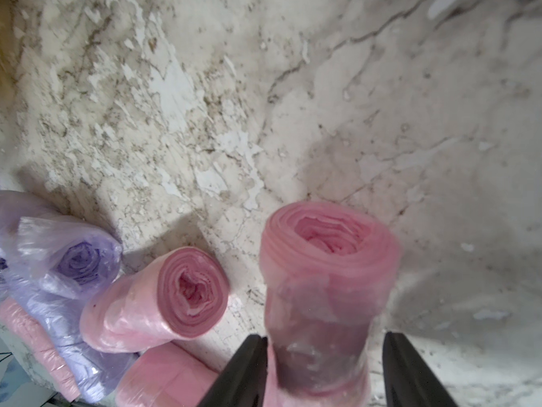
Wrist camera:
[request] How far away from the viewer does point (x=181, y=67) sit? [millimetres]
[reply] I'd estimate 109 mm.
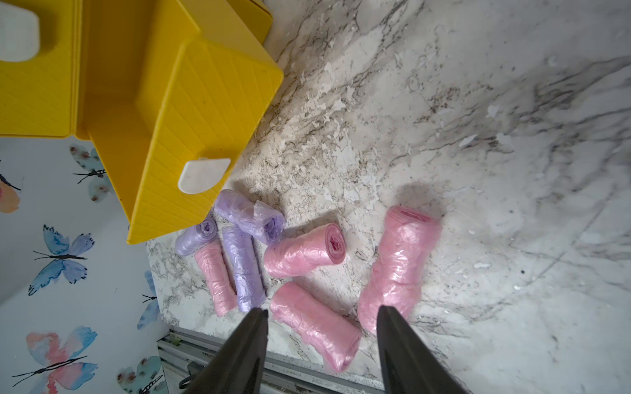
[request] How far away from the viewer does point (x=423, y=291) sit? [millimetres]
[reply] I'd estimate 193 mm.
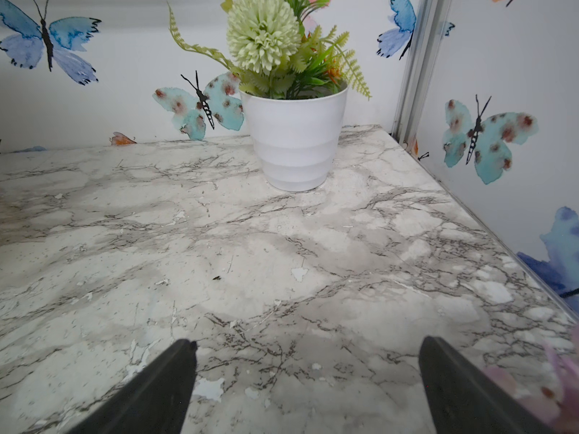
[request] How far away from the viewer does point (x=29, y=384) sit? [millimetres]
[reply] I'd estimate 176 mm.
